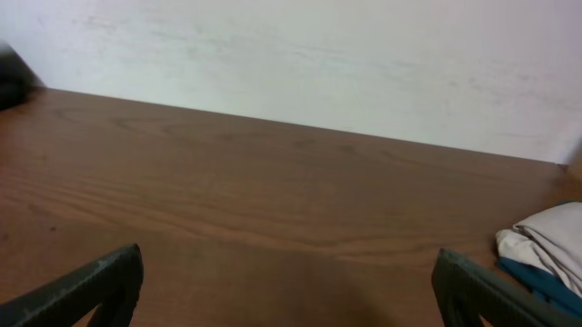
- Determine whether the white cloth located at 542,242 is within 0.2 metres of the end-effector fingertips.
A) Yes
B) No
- B
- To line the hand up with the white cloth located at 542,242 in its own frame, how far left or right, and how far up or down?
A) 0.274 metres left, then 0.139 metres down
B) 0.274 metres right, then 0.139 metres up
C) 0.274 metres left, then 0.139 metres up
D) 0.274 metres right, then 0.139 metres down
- D
